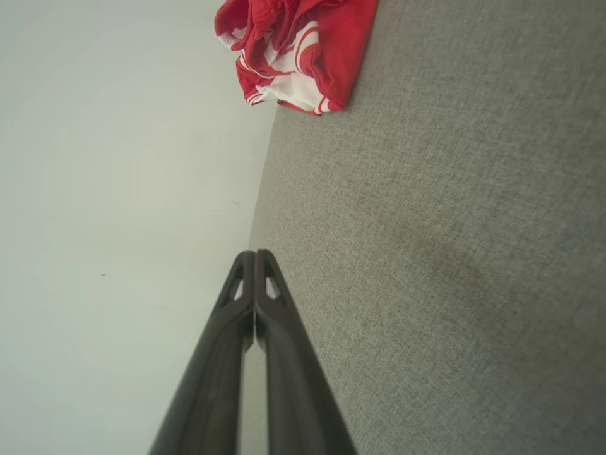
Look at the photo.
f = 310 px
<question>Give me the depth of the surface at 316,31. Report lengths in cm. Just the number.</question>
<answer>21.9</answer>
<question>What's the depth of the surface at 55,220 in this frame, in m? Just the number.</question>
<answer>0.511</answer>
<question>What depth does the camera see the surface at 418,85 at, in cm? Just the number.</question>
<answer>17.1</answer>
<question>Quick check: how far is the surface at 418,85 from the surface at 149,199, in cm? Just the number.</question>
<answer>50.7</answer>
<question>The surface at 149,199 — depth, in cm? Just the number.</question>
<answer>54.7</answer>
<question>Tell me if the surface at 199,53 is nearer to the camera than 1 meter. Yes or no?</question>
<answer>yes</answer>
